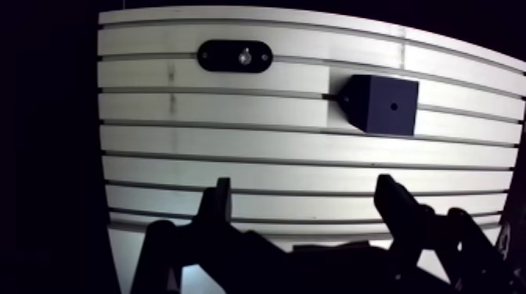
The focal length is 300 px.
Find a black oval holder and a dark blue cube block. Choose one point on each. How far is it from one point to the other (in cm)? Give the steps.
Black oval holder: pixel (218, 57), depth ≈ 39.6 cm
Dark blue cube block: pixel (369, 109), depth ≈ 35.7 cm
Gap across the image ≈ 20.7 cm
Depth gap = 39.6 - 35.7 = 3.9 cm
Distance = √(gap across the image² + depth gap²) = √(20.7² + 3.9²) = 21.1 cm
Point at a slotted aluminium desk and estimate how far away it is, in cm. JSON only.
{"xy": [234, 160], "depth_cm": 45.0}
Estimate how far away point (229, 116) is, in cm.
43.0
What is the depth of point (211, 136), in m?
0.437
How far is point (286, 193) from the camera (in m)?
0.464
